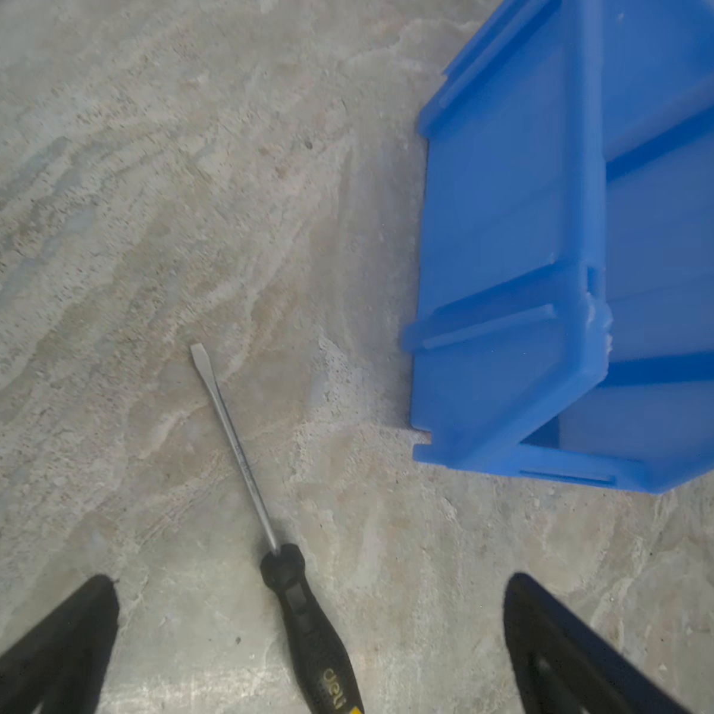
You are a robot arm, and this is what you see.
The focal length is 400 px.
Operator: fingertips to the screwdriver at column 322, row 665, full move in tool frame pls
[A] right 0.004 m, then down 0.105 m, then forward 0.039 m [B] right 0.004 m, then up 0.105 m, then forward 0.039 m
Robot: A
